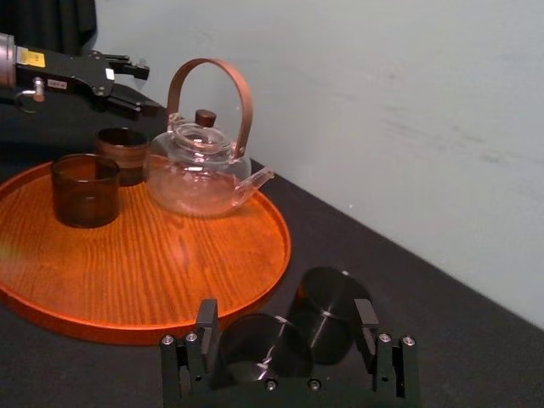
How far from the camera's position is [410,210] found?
0.51 metres

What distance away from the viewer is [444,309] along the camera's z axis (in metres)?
0.40

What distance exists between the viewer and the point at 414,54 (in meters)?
0.45

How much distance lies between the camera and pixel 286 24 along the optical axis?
56.4 centimetres

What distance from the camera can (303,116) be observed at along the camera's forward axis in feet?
1.91

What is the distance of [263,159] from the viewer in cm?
66.0

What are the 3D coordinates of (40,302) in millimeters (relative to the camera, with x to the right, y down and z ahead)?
(-190, 76, 269)

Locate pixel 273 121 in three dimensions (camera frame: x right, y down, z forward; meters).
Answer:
(-0.001, -0.163, 0.626)

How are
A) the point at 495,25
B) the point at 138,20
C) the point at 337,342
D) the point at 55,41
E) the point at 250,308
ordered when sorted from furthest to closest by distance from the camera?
the point at 55,41 > the point at 138,20 > the point at 495,25 > the point at 250,308 > the point at 337,342

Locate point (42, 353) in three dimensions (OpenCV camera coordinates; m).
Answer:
(-0.168, 0.104, 0.240)

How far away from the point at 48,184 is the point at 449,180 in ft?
1.73

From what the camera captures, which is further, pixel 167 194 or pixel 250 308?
pixel 167 194

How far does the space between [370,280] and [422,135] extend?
0.22 metres

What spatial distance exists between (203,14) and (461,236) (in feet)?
2.07

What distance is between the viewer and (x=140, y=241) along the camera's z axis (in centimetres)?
36.5

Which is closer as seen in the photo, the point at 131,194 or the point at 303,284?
the point at 303,284

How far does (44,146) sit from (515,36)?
640 mm

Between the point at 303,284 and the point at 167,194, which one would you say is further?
the point at 167,194

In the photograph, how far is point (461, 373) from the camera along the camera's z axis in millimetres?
322

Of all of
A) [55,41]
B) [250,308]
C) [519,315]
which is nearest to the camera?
[250,308]

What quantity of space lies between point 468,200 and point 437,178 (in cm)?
4.9

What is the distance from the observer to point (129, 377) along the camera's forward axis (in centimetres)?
24.0

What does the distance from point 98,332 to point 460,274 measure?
46.3cm
